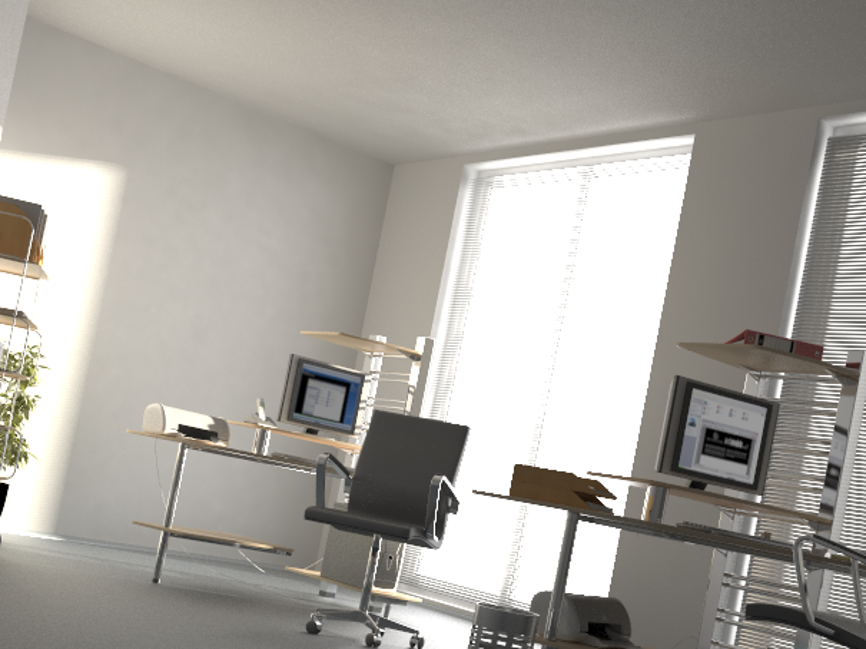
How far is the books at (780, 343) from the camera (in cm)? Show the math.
Endpoints: (732, 337), (823, 355)
True size ≈ 36.7 cm
Size in pixels = sqrt((823 - 732)^2 + (355 - 337)^2) = 93 px
Focal length ≈ 1270 px
Distance = focal length * true size / size in pixels = 1270 * 36.7 / 93 = 501.2 cm
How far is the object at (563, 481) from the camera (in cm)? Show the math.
Endpoints: (510, 490), (612, 493)
True size ≈ 35.7 cm
Size in pixels = sqrt((612 - 510)^2 + (493 - 490)^2) = 102 px
Distance = focal length * true size / size in pixels = 1270 * 35.7 / 102 = 444.5 cm
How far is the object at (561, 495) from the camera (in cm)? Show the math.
Endpoints: (509, 492), (611, 509)
True size ≈ 36.1 cm
Size in pixels = sqrt((611 - 509)^2 + (509 - 492)^2) = 103 px
Distance = focal length * true size / size in pixels = 1270 * 36.1 / 103 = 445.1 cm
